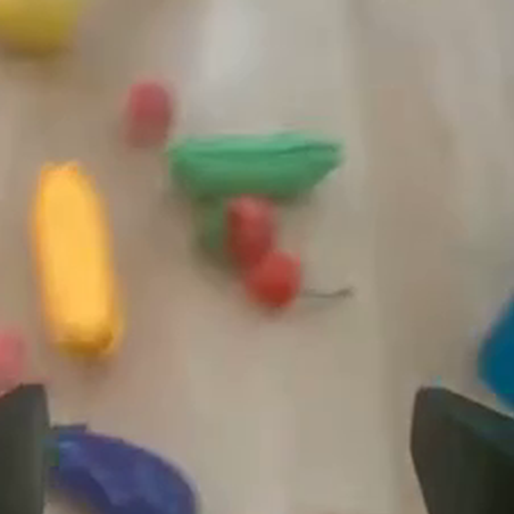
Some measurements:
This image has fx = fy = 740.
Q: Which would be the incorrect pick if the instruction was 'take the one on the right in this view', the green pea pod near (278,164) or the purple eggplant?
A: the purple eggplant
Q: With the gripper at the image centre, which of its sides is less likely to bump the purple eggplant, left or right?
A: right
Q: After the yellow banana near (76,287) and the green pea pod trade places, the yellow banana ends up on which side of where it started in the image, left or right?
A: right
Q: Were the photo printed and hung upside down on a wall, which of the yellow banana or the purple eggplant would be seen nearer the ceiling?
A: the purple eggplant
